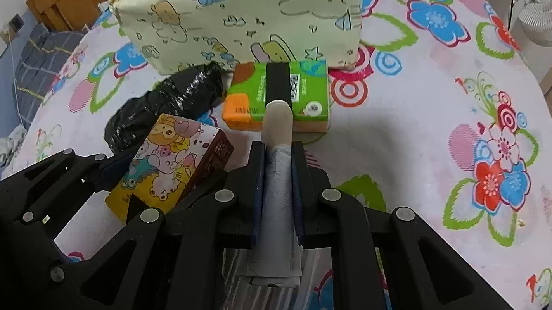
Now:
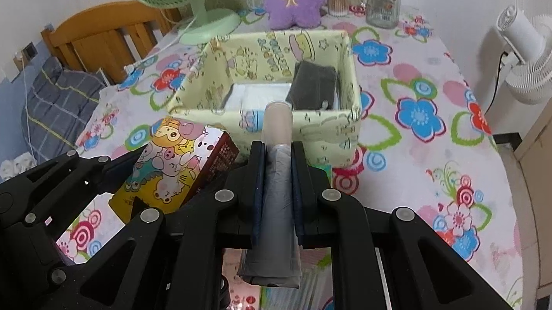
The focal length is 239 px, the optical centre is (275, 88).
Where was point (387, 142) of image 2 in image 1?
[400, 43]
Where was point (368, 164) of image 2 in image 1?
[378, 66]
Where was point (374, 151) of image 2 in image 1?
[384, 51]
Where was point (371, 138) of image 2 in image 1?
[379, 37]
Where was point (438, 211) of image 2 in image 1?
[478, 134]
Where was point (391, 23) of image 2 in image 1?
out of view
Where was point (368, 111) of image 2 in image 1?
[372, 8]
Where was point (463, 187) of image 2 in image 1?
[503, 106]
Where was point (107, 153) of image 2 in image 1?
[71, 90]
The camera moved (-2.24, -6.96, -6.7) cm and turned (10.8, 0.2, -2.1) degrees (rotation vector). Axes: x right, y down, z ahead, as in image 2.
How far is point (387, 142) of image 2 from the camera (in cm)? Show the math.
In image 1: (400, 43)
Lens distortion: too large to triangulate
Estimated depth ≈ 27.6 cm
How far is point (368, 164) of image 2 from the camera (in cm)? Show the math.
In image 1: (378, 66)
Lens distortion: too large to triangulate
Estimated depth ≈ 26.0 cm
